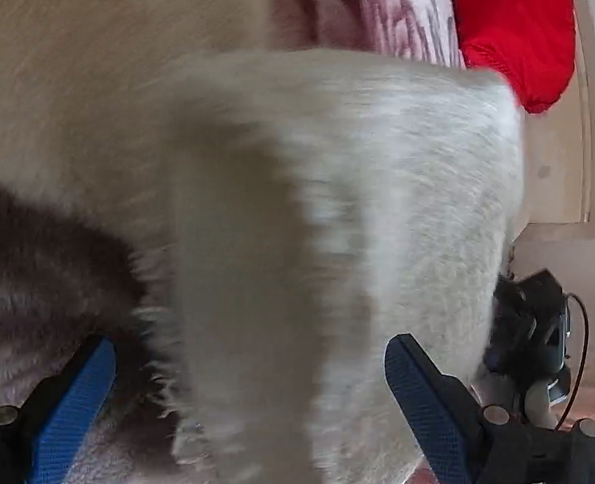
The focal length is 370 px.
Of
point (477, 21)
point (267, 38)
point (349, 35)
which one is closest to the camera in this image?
point (267, 38)

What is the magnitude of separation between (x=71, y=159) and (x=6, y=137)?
0.02 meters

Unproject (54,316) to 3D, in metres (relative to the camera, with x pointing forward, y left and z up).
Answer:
(0.099, 0.076, -0.025)

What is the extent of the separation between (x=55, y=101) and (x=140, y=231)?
0.179 feet

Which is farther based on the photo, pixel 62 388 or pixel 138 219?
pixel 138 219

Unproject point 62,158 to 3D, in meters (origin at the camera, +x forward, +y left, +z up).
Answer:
(0.097, 0.071, 0.026)

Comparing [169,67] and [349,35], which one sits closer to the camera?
[169,67]

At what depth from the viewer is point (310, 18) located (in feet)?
0.70

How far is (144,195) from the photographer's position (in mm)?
125

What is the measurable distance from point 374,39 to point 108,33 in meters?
0.27

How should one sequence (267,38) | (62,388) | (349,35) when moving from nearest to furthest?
1. (62,388)
2. (267,38)
3. (349,35)

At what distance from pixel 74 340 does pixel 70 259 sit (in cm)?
2.8

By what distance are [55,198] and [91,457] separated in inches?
3.96

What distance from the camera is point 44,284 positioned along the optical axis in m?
0.10

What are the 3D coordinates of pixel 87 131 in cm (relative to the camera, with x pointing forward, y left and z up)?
(10.3, 6.6, 3.6)

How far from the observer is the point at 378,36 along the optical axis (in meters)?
0.31

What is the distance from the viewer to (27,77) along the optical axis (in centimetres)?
8.2

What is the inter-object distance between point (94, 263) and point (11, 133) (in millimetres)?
51

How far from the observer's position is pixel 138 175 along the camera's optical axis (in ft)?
0.40

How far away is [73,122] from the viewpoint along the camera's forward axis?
0.322 feet

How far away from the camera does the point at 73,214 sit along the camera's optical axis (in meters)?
0.10

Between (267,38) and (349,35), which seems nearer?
(267,38)

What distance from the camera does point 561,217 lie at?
128.5 cm
